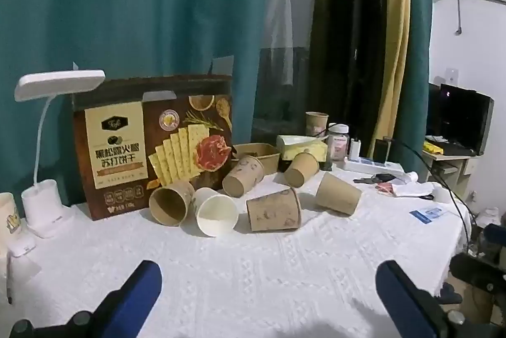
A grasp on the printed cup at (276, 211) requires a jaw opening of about 6.1 cm.
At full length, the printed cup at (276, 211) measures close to 8.6 cm.
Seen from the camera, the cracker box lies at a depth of 42.9 cm.
